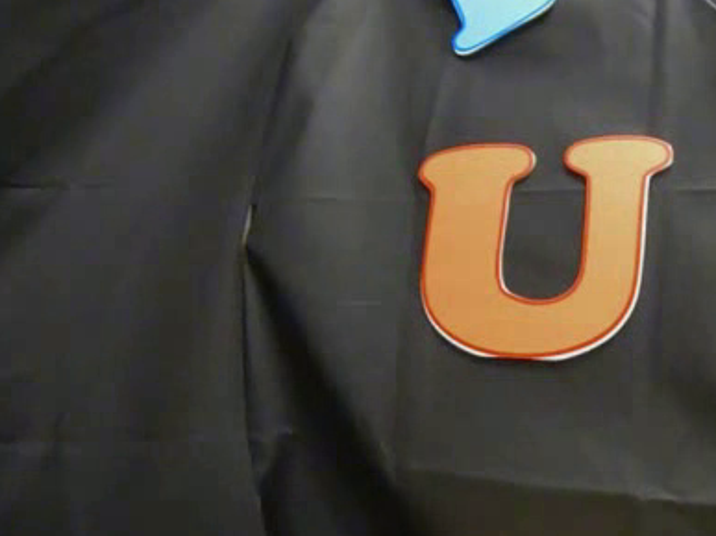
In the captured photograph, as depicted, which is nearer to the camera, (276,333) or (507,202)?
(507,202)

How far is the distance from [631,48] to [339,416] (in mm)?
665

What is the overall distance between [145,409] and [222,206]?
32.7 cm

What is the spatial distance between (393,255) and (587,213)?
25.5 cm

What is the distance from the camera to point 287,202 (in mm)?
859

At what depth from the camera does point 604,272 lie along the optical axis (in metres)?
0.605

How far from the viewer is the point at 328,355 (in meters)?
0.748

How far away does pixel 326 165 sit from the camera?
862 millimetres

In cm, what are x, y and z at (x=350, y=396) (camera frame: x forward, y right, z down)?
(72.1, -1.2, 17.5)

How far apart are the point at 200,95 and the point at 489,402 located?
2.186 feet

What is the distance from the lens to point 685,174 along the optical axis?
58.7cm

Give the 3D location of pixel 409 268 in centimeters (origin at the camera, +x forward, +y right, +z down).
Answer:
(76.4, 6.7, 0.2)

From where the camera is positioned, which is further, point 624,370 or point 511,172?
point 511,172

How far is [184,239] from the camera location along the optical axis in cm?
80.3

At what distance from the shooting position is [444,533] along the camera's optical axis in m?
0.636

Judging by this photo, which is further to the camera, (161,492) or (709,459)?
(161,492)

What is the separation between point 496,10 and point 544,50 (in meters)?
0.155

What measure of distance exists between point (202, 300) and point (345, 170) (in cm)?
27.5

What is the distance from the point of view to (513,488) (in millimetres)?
587

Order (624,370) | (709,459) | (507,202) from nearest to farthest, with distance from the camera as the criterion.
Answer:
(709,459) < (624,370) < (507,202)

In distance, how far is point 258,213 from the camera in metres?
0.881

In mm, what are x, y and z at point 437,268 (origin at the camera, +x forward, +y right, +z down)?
(729, 98, 2)

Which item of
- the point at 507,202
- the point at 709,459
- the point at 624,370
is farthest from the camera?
the point at 507,202
